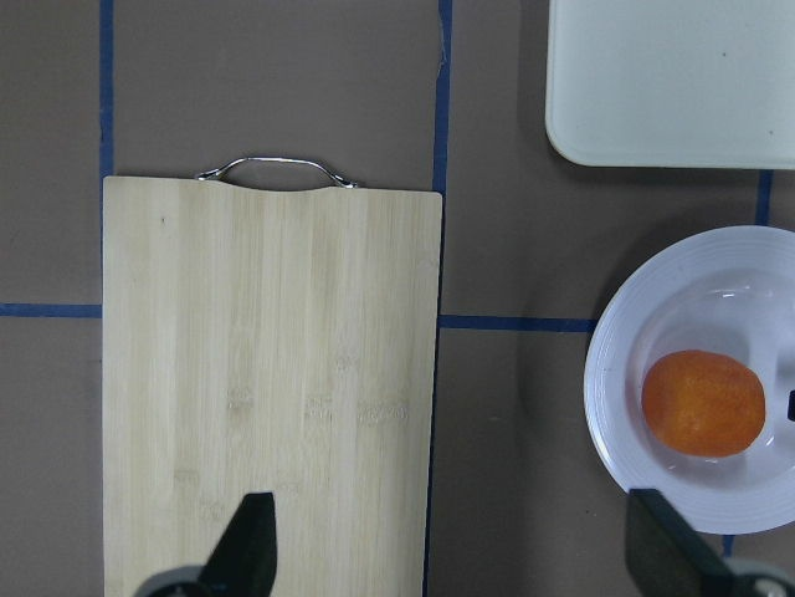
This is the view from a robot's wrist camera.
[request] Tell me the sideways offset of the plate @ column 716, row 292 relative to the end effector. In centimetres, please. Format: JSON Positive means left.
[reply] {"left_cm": -21.3}
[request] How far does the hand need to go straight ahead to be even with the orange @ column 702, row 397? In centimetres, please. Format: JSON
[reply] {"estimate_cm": 21.0}
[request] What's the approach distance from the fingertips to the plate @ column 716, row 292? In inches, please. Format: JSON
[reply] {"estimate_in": 10.3}
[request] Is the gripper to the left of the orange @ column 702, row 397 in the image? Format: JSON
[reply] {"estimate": true}
